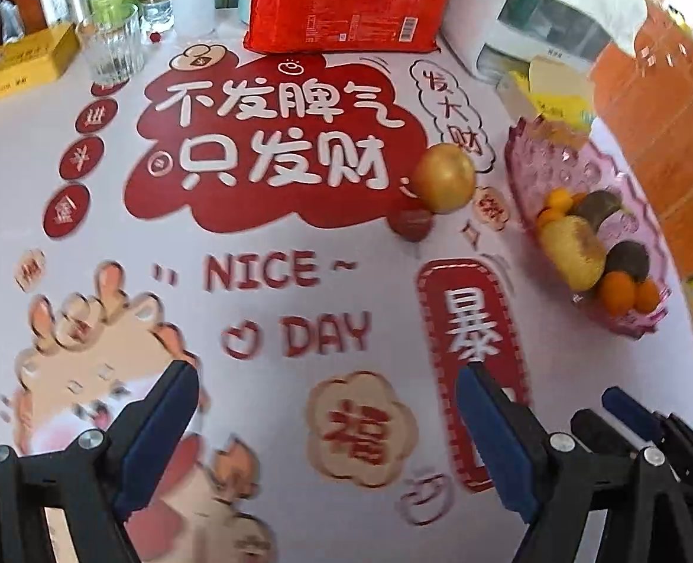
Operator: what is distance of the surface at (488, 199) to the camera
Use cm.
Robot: 37.8
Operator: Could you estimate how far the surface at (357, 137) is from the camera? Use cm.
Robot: 37.2
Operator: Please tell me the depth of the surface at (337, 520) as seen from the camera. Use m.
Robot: 0.227
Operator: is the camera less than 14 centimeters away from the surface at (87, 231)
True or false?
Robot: false
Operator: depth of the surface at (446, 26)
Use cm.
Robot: 47.3
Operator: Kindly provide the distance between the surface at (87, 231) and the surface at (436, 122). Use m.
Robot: 0.406
